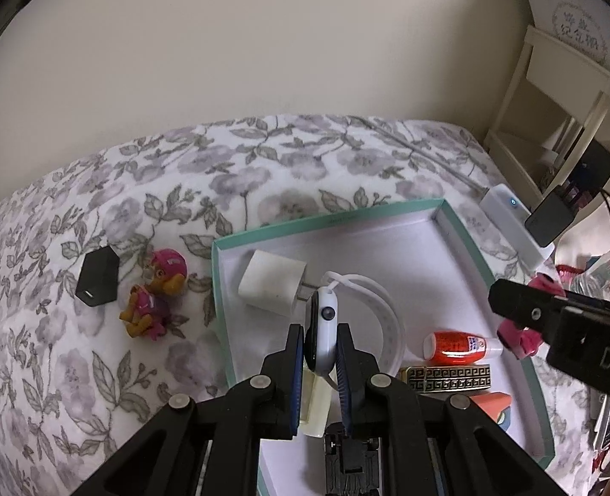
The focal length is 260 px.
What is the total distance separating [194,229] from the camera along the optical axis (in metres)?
0.252

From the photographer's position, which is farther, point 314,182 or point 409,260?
point 314,182

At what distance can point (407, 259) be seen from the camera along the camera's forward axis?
232 mm

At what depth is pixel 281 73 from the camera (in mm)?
343

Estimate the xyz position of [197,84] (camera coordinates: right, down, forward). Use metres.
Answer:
(-0.173, -0.262, 0.333)

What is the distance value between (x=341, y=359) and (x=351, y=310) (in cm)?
11.6

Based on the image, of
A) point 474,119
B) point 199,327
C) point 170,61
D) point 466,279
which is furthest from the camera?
point 474,119

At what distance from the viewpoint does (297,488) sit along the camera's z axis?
0.408ft

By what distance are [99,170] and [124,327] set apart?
303 mm

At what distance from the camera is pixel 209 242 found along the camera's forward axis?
0.798ft

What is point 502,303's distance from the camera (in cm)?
9.9

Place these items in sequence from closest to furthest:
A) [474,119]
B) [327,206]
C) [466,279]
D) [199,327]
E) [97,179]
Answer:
[199,327] → [466,279] → [327,206] → [97,179] → [474,119]

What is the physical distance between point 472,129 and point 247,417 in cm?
60.4

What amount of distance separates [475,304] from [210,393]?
243mm

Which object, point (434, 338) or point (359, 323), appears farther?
point (359, 323)

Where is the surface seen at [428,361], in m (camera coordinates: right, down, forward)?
(0.097, 0.089, 0.177)

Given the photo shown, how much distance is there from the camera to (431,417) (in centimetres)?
5.8

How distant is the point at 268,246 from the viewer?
0.750 feet

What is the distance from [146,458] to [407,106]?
1.723 feet

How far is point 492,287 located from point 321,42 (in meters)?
0.394

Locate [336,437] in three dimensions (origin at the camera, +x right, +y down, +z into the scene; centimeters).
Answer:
(1.8, 11.5, 12.9)

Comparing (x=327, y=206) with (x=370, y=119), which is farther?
(x=370, y=119)

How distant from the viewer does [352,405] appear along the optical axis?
66 millimetres
